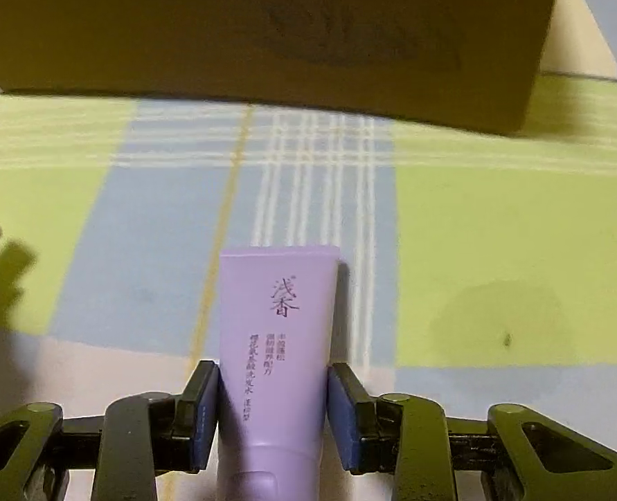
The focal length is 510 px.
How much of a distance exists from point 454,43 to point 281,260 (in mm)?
124

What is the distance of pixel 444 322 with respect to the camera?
0.19 m

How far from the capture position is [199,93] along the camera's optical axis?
0.888 feet

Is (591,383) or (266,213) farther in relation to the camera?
(266,213)

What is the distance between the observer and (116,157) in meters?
0.26

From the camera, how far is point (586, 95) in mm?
256

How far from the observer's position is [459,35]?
200 millimetres

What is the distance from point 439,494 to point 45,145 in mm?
285

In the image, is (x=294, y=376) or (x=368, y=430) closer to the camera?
(x=368, y=430)

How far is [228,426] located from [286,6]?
17.3 cm

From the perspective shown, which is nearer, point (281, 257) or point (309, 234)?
point (281, 257)

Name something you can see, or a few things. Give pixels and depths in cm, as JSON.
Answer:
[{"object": "purple tube", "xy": [278, 313], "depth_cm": 14.8}, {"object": "box", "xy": [246, 1], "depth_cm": 21.0}, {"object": "dark stain", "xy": [496, 320], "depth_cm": 19.3}]

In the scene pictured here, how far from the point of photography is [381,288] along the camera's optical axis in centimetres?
20.5

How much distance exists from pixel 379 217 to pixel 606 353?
113 mm

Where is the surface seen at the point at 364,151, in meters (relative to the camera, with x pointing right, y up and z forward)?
(0.027, 0.047, 0.245)

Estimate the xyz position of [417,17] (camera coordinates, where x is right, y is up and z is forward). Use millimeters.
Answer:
(47, 97, 198)

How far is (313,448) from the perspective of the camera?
13.0cm

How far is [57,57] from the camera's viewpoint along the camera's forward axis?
0.866 ft
